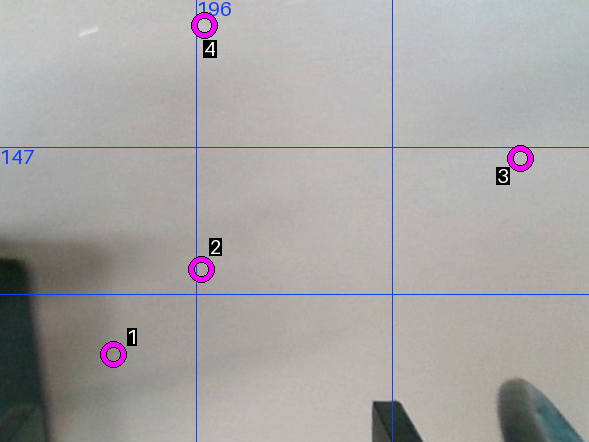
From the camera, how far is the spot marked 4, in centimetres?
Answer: 36.2
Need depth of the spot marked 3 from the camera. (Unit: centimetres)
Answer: 40.1
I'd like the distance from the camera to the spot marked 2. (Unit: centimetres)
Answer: 42.2
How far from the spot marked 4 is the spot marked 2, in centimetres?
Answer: 17.7
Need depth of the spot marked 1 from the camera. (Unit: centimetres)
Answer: 44.5
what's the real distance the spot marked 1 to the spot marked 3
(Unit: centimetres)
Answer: 34.2
